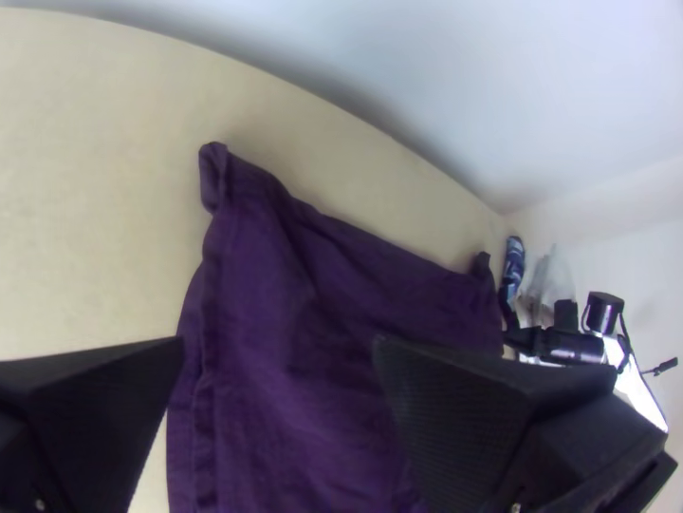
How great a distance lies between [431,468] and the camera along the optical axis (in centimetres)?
7.4

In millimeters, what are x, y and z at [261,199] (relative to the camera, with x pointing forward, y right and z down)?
(211, -53, -38)

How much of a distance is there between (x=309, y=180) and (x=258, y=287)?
125 mm

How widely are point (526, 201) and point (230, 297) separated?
45.87 inches

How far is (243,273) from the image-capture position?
208mm

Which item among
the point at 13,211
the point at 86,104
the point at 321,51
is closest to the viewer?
the point at 13,211

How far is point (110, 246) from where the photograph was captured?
16.3 cm

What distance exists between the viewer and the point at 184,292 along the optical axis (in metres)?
0.193

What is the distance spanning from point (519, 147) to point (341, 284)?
27.48 inches

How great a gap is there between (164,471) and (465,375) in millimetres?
195

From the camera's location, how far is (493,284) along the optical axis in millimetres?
491

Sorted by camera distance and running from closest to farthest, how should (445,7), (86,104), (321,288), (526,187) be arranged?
(86,104) → (321,288) → (445,7) → (526,187)

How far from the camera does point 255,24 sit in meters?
0.373

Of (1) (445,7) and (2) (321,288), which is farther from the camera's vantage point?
(1) (445,7)

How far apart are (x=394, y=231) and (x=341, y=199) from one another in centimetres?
8.2

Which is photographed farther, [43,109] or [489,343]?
[489,343]

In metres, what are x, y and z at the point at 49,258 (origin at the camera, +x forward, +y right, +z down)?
(0.134, -0.166, 0.000)

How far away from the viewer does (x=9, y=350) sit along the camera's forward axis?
0.104 metres

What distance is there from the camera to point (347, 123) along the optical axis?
14.23 inches

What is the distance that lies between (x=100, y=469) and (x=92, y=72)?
10.27 inches

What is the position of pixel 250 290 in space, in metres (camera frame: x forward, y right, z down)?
(0.211, -0.060, 0.023)

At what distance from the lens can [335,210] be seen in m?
0.310

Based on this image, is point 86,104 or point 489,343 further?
point 489,343
